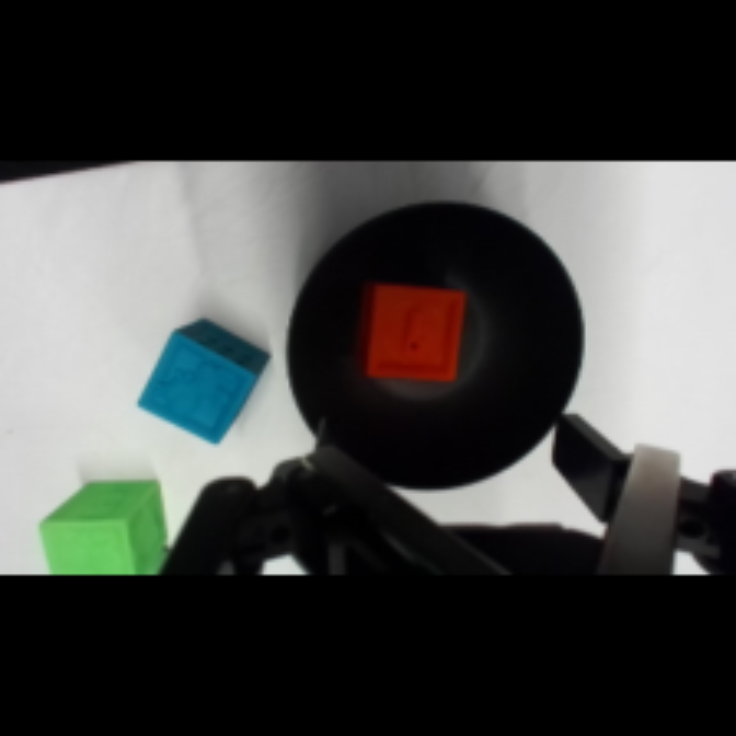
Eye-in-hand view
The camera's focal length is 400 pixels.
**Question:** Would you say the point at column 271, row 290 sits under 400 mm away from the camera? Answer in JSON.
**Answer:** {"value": true}

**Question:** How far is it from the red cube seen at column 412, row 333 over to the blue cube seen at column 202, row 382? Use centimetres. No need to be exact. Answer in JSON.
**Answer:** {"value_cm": 13}

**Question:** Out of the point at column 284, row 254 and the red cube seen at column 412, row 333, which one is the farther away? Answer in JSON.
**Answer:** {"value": "point at column 284, row 254"}

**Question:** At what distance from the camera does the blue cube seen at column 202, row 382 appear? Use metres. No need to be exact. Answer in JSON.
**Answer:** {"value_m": 0.24}

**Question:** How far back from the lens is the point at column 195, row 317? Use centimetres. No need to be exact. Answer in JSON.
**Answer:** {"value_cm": 28}

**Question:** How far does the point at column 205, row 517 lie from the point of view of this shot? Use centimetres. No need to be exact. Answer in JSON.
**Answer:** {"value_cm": 9}

